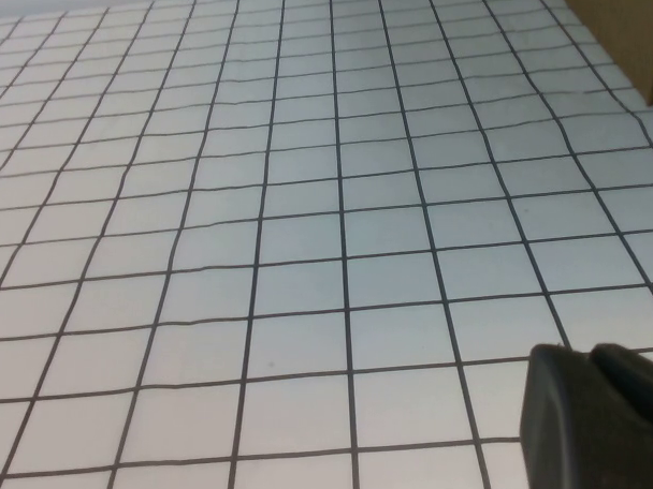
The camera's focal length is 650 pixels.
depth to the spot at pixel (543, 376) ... 4in
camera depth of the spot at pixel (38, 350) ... 12in
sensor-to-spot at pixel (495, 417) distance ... 10in
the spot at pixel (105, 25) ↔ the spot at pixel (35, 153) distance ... 10in
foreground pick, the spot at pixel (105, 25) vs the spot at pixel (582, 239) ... the spot at pixel (582, 239)
